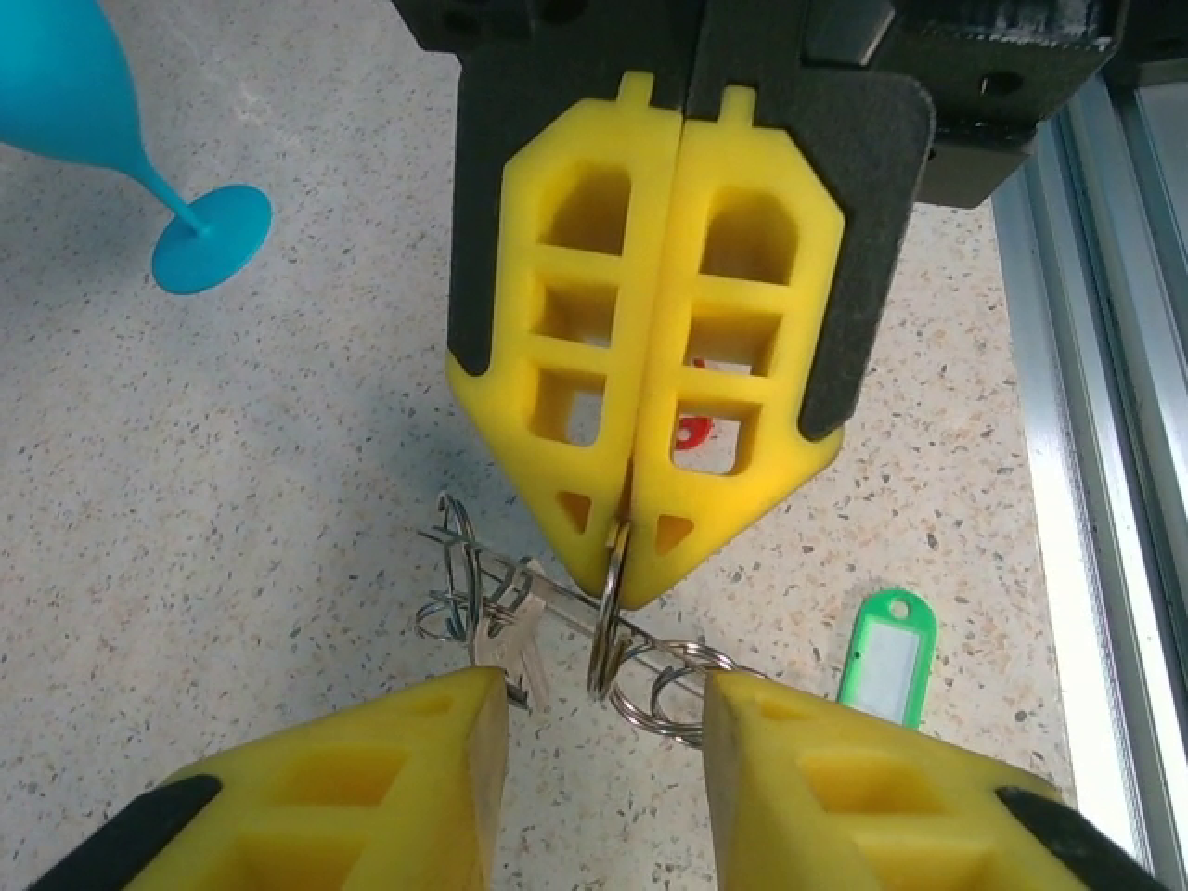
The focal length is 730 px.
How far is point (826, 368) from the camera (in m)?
0.083
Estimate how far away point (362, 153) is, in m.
0.392
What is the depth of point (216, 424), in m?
0.332
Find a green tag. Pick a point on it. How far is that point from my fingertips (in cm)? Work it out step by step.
Where the fingertips would meet: pixel (603, 710), depth ≈ 9.3 cm
Green tag: pixel (893, 645), depth ≈ 21.5 cm
Ahead = object depth - fingertip depth = 21.5 - 9.3 = 12.2 cm
Right of the fingertips ≈ 8.8 cm
Down from the fingertips ≈ 2.6 cm
Distance = √(ahead² + right² + down²) = √(12.2² + 8.8² + 2.6²) = 15.3 cm
